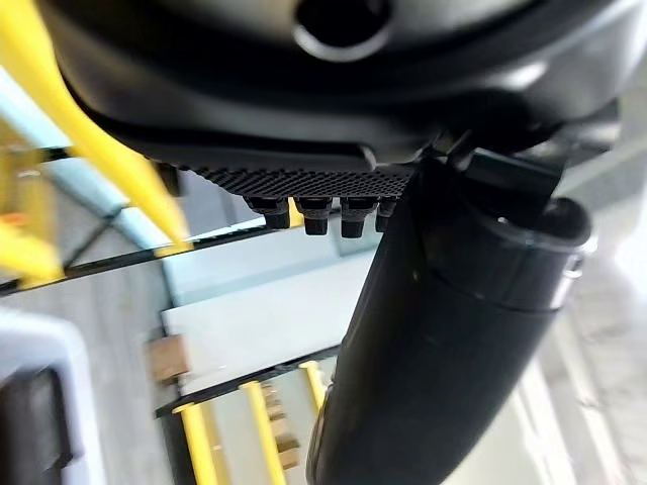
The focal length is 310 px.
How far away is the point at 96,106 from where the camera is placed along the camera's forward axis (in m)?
0.05

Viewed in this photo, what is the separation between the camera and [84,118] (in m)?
0.46

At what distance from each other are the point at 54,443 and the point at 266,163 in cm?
53.3

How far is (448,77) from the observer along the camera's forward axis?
42mm

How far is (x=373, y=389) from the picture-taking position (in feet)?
0.22

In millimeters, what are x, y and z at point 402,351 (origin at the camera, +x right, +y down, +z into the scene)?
(13, 19, 62)

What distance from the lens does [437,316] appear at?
0.06 metres

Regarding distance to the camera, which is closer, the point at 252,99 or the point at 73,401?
the point at 252,99

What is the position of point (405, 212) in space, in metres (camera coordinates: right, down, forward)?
(0.013, -0.009, 0.059)

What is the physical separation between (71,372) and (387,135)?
0.61 meters

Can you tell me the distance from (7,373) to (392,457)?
570 mm

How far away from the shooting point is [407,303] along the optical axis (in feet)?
0.20

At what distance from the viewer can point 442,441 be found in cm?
6.8

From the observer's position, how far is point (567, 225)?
5.1cm

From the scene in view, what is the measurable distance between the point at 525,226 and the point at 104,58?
6.9 centimetres

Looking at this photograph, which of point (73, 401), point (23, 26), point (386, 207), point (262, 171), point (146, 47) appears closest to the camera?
point (146, 47)

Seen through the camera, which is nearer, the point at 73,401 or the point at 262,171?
the point at 262,171

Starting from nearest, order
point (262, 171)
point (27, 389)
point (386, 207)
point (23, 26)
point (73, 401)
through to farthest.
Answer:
point (262, 171), point (386, 207), point (23, 26), point (27, 389), point (73, 401)

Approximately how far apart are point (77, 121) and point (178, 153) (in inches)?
22.75

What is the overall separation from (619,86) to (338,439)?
8.9 cm

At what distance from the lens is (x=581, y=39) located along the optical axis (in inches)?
1.47

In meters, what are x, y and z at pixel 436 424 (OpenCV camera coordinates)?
(0.021, 0.036, 0.066)

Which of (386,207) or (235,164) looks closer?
(235,164)
